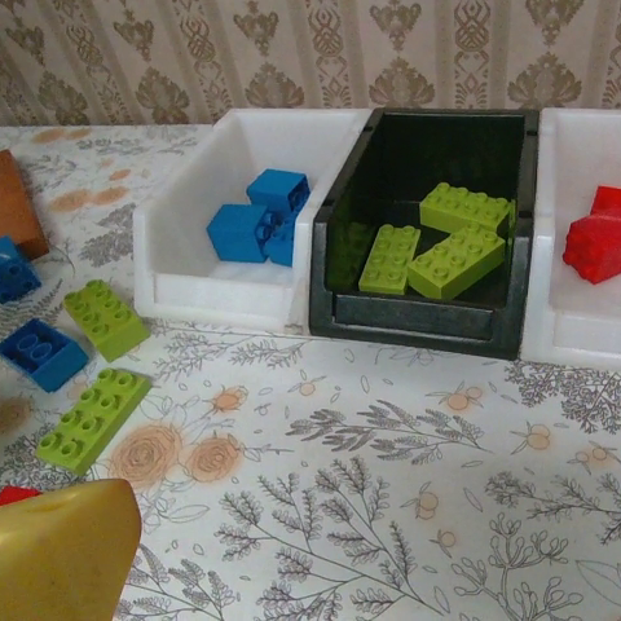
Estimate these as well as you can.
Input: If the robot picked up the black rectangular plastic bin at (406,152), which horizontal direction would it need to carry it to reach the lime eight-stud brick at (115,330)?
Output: left
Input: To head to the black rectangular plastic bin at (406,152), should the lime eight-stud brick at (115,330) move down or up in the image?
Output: up
